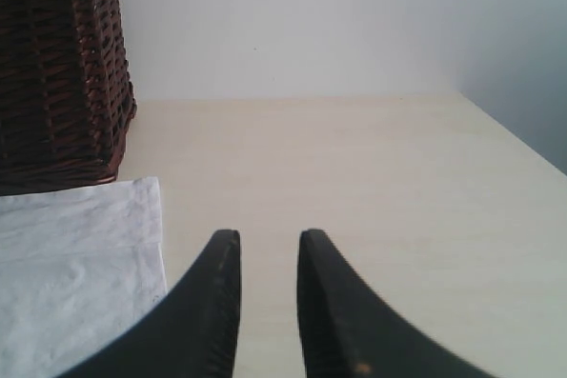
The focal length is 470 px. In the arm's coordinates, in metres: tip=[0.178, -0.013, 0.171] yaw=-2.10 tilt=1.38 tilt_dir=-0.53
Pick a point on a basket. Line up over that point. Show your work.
Basket: pixel (50, 103)
Spot straight below the gripper: below the picture
Gap right in the picture ~ -0.192 m
Gap up in the picture ~ 0.294 m
Picture right, in the arm's axes = (cos(yaw), sin(yaw)) = (cos(-2.10), sin(-2.10)) = (-0.505, -0.863)
Picture up, in the arm's axes = (-sin(yaw), cos(yaw)) = (0.863, -0.505)
Move = gap right * picture right + gap up * picture up = -0.192 * (-0.505, -0.863) + 0.294 * (0.863, -0.505) = (0.351, 0.017) m
New position = tip + move = (0.178, -0.013) + (0.351, 0.017) = (0.529, 0.004) m
Distance to move = sqrt(0.351**2 + 0.017**2) = 0.351 m
Lined up to begin with (within 0.02 m)? 0.351 >= 0.02, so no
